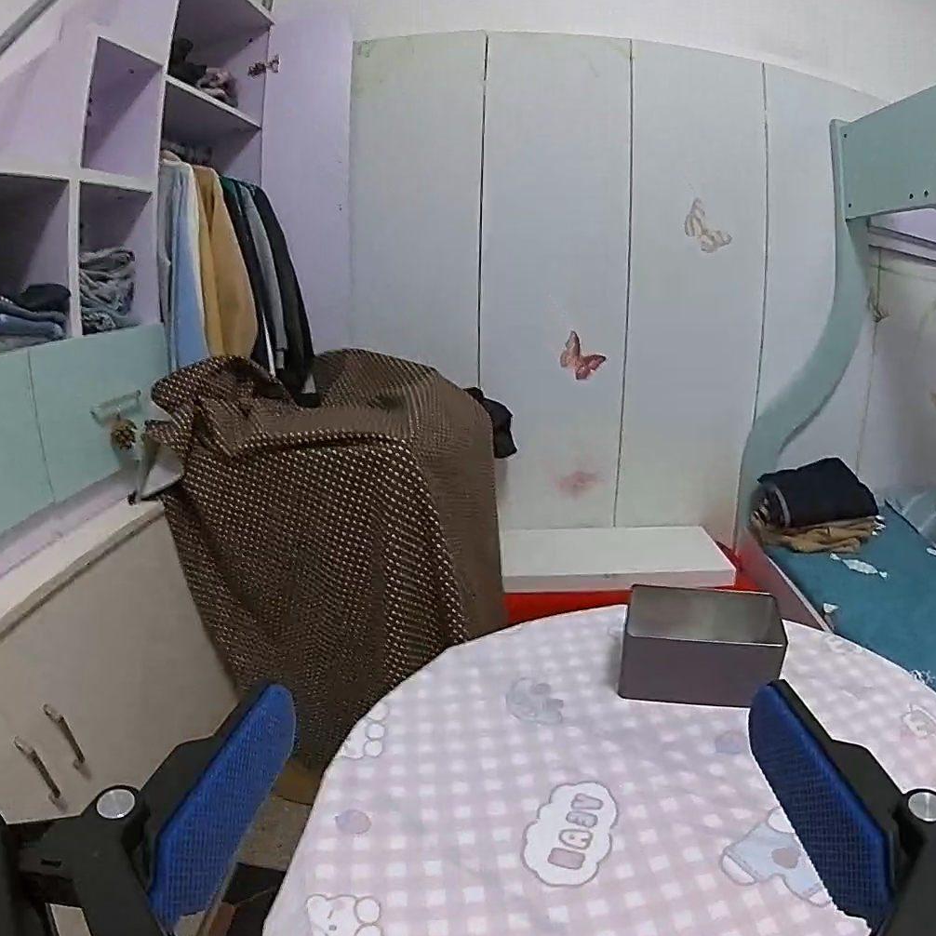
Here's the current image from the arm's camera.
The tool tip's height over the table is 24.5 centimetres.
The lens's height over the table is 32.5 centimetres.
